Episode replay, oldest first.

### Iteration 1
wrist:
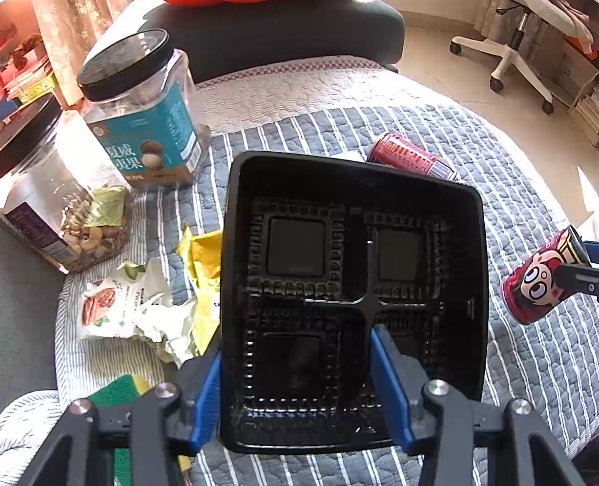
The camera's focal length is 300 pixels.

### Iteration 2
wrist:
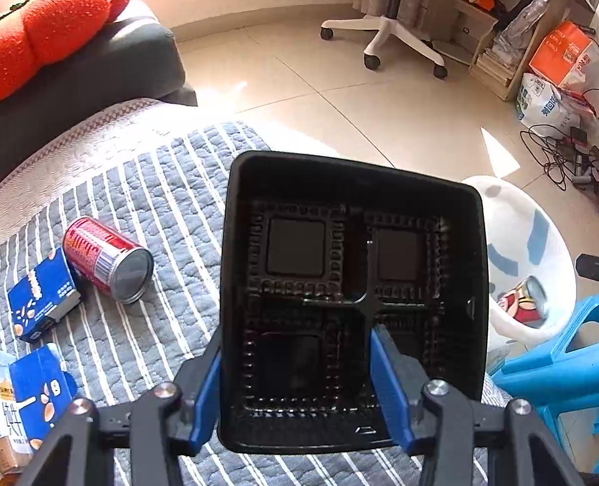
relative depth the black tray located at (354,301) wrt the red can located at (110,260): -78 mm

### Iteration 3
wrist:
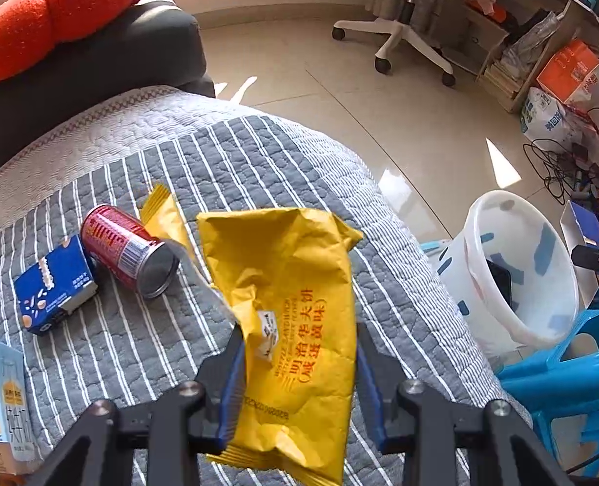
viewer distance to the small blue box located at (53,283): 201 mm
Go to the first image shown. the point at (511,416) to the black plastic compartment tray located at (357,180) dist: 109 mm
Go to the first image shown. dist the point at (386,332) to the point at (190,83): 290 mm

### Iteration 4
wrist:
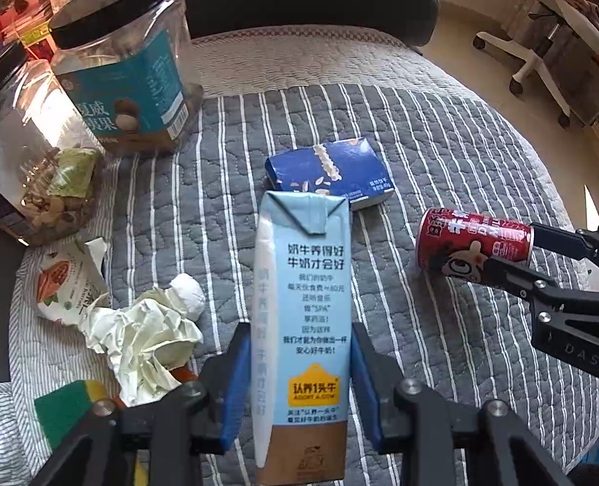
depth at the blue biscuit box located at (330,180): 229 mm

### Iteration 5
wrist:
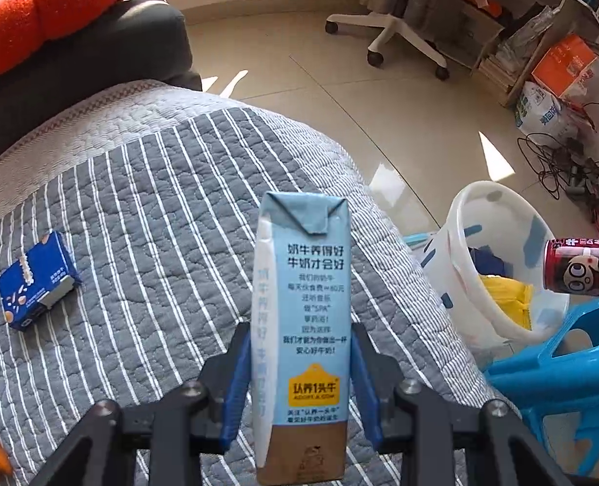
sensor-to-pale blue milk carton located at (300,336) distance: 104 mm
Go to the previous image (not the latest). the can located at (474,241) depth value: 186 mm
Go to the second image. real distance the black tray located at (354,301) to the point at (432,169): 722 mm
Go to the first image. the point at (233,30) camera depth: 369 mm
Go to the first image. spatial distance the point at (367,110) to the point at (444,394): 367 mm
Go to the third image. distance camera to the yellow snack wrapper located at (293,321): 109 mm
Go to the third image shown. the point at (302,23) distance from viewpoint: 1199 mm
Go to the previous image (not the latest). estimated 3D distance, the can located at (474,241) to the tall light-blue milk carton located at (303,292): 145 mm
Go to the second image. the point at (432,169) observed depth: 726 mm
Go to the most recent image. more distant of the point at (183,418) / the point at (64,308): the point at (64,308)
